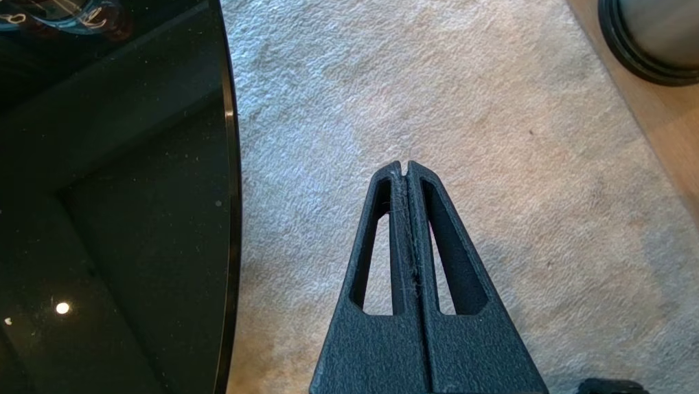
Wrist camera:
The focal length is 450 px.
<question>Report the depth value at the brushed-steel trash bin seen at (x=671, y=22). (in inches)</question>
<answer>Depth: 21.7 inches.</answer>
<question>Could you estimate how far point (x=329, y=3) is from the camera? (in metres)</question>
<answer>It's 0.653 metres away.</answer>
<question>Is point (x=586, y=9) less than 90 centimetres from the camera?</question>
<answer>yes</answer>
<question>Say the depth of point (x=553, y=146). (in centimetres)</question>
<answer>Looks like 63.7 centimetres.</answer>
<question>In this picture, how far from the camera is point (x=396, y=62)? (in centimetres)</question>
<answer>Point (x=396, y=62) sits about 64.7 centimetres away.</answer>
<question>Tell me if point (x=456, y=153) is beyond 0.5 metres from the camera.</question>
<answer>yes</answer>
